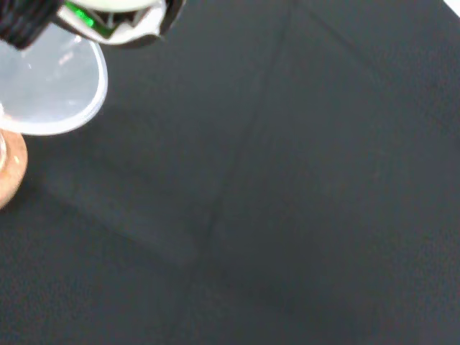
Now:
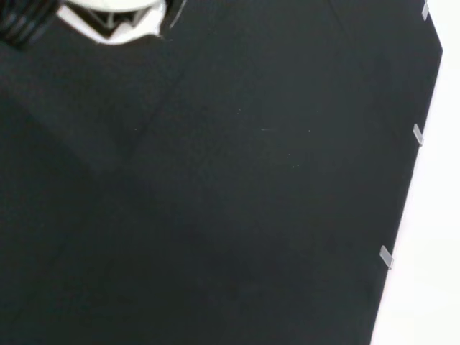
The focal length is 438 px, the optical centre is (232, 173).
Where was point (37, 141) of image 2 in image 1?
[127, 252]
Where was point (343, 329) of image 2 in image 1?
out of view
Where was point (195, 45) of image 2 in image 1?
[242, 131]
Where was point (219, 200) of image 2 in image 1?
[303, 265]
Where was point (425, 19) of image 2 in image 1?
out of view
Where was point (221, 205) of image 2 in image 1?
[306, 269]
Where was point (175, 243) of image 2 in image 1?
[271, 317]
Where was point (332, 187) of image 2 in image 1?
[421, 224]
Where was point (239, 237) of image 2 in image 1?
[335, 297]
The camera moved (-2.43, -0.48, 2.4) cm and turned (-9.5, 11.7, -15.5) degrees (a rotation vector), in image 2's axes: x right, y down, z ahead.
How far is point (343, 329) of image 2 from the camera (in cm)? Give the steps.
Same point in image 1: out of view, so can't triangulate
Depth ~ 61.2 cm
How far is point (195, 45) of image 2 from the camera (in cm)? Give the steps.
Same point in image 1: (242, 131)
Lens distortion: small
Corrected for the turn = (242, 131) rotated by (9.5, -11.7, 15.5) degrees = (173, 47)
Shift in x = 173 - 195 = -22 px
Pixels from centre = 173 - 232 = -59 px
Depth = (focal length * move right - pixels from centre * move ahead) / shift = (438 * (-2.43) - (-59) * 2.4) / (-22) = (-1064.34 - (-141.6)) / (-22) = -922.74 / (-22) = 41.9 cm
